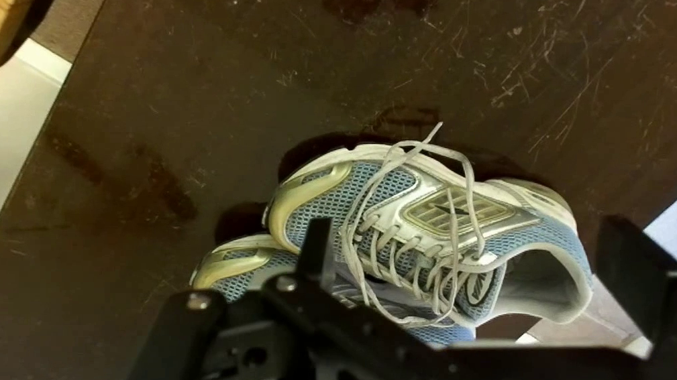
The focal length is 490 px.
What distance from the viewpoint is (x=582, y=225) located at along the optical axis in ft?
1.455

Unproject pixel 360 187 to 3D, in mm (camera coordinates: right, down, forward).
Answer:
(17, -2, 372)

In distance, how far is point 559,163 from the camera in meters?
0.414

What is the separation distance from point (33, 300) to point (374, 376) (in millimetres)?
528

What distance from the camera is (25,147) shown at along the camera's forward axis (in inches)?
34.94

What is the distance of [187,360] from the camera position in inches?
3.68

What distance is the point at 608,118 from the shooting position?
39.4 cm

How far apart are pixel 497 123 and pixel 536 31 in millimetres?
78

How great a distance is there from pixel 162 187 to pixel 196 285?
91 millimetres

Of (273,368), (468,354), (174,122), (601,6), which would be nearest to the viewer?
(468,354)

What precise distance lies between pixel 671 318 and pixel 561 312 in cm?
29.7

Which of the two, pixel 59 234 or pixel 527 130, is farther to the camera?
pixel 59 234

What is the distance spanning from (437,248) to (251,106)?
186mm

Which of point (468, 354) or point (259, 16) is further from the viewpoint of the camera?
point (259, 16)

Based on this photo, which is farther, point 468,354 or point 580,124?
point 580,124

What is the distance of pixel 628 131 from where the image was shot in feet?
1.308

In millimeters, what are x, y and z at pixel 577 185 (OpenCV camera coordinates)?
(213, -3, 424)

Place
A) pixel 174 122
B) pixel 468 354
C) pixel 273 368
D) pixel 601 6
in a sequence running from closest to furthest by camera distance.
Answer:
pixel 468 354 < pixel 273 368 < pixel 601 6 < pixel 174 122

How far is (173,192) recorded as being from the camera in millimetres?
445

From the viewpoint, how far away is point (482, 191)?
0.383 meters

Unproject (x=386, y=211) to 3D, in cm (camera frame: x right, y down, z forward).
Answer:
(3.6, 1.6, 36.4)

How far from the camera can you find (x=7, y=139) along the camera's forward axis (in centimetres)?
87.3
